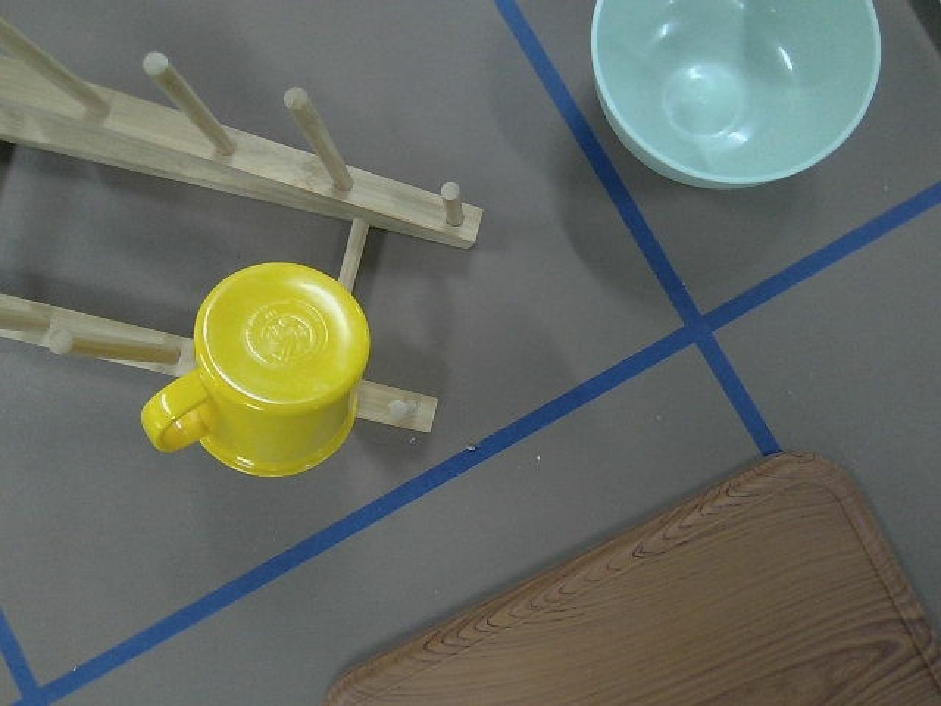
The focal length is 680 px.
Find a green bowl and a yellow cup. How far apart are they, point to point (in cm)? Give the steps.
Green bowl: at (727, 94), depth ≈ 36.4 cm
Yellow cup: at (266, 400), depth ≈ 25.0 cm
Offset across the image ≈ 26.2 cm
Depth offset = 36.4 - 25.0 = 11.4 cm
Total distance = √(offset across the image² + depth offset²) = √(26.2² + 11.4²) = 28.6 cm
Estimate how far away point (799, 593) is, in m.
0.338
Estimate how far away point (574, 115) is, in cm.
37.2
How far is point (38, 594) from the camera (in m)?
0.360
